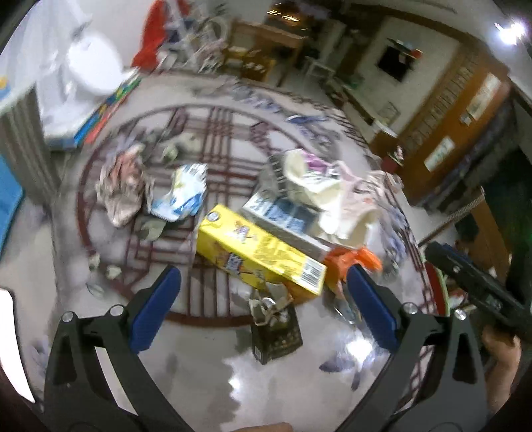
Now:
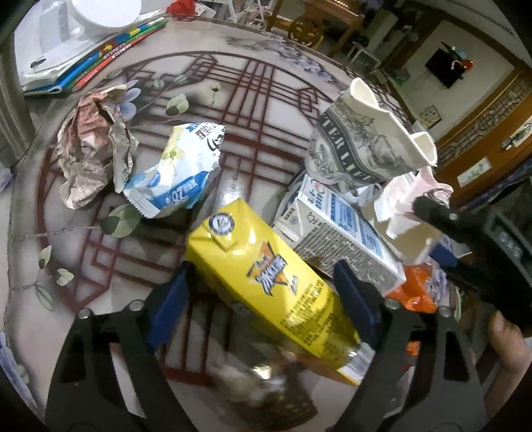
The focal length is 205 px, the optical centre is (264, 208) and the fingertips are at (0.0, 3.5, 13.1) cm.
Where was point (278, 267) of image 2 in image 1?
[246, 230]
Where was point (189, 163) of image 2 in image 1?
[190, 189]
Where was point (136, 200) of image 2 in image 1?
[162, 214]
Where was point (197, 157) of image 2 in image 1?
[193, 185]
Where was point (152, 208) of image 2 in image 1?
[174, 216]
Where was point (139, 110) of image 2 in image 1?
[144, 160]
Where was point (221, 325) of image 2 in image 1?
[222, 284]
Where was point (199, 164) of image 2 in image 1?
[195, 189]
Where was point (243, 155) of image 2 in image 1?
[219, 181]
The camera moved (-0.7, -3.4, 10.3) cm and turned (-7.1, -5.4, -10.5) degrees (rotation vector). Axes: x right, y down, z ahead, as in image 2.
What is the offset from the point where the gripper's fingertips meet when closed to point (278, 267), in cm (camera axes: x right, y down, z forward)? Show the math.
Match in image 1: (246, 230)
Lens distortion: small
With the camera's turn undone = (246, 230) rotated by (7.1, 5.4, 10.5) degrees = (264, 203)
Disparity in y = 203 - 267 = -64 px
Pixels from centre = 203 - 208 = -5 px
Depth = (focal length · move down - pixels from centre · move ahead) / disparity = (205 · (-3.4) - (-5) · 10.3) / (-64) = (-697 - (-51.5)) / (-64) = -645.5 / (-64) = 10.1 cm
Right of the camera = (x - centre x) · depth / focal length = (278 - 264) · 10.1 / 205 = 0.7 cm
Down from the camera = (y - centre y) · depth / focal length = (267 - 208) · 10.1 / 205 = 2.9 cm
From the fingertips = (right, down, depth) - fingertips = (0.7, 2.9, 10.1) - (0.0, 3.5, 13.1) = (0.7, -0.6, -3.0) cm
Between the fingers? maybe
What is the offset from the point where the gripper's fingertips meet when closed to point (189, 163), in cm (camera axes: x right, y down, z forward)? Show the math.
Match in image 1: (190, 189)
Lens distortion: small
With the camera's turn undone = (190, 189) rotated by (7.1, 5.4, 10.5) degrees = (217, 153)
Disparity in x = 217 - 189 = 28 px
Pixels from centre = 217 - 264 = -47 px
Depth = (focal length · move right - pixels from centre · move ahead) / disparity = (205 · (-0.7) - (-47) · 10.3) / 28 = (-143.5 - (-484.1)) / 28 = 340.6 / 28 = 12.2 cm
Right of the camera ≈ -4.8 cm
Down from the camera ≈ -2.8 cm
From the fingertips = (right, down, depth) - fingertips = (-4.8, -2.8, 12.2) - (0.0, 3.5, 13.1) = (-4.8, -6.3, -0.9) cm
Between the fingers? no
